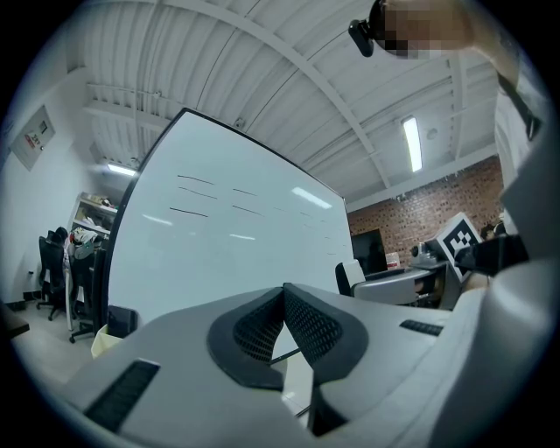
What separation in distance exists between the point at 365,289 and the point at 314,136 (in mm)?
2006

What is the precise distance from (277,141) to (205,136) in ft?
5.129

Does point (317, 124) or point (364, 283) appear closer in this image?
point (364, 283)

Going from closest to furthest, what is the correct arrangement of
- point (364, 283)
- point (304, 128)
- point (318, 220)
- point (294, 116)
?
point (364, 283)
point (318, 220)
point (294, 116)
point (304, 128)

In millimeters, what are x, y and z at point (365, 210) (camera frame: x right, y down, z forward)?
(1951, -301, 2755)

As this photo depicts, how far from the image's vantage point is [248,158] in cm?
51.0

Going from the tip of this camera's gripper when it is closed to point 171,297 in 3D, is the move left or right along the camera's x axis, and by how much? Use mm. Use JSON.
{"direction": "left", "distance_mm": 267}

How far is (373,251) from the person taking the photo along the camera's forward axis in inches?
72.67

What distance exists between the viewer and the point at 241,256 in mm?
381

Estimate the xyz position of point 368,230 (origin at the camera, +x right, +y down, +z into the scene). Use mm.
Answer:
(1944, 159, 2616)

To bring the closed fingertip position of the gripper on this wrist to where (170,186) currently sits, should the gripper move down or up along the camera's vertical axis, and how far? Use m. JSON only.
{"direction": "up", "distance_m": 0.156}

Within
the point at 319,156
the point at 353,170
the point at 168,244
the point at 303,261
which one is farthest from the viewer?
the point at 353,170

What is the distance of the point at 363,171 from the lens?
2183mm

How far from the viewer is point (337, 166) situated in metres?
2.137

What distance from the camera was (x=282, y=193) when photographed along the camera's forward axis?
0.581m

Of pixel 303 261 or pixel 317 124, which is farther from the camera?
pixel 317 124

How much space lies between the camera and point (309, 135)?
1604mm

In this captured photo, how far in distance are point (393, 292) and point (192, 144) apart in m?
0.612

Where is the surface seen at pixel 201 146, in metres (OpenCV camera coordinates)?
(-0.280, -0.272, 0.387)

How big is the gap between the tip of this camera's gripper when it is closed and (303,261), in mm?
454

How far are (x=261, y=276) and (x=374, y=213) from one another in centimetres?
310.8

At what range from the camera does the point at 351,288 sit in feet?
0.487

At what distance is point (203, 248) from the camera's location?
1.050 ft

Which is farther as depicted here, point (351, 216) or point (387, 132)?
point (351, 216)

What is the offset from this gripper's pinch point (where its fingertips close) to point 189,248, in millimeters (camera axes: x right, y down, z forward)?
(-243, 10, 187)

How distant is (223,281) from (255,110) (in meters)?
1.781

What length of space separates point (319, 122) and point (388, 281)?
1918mm
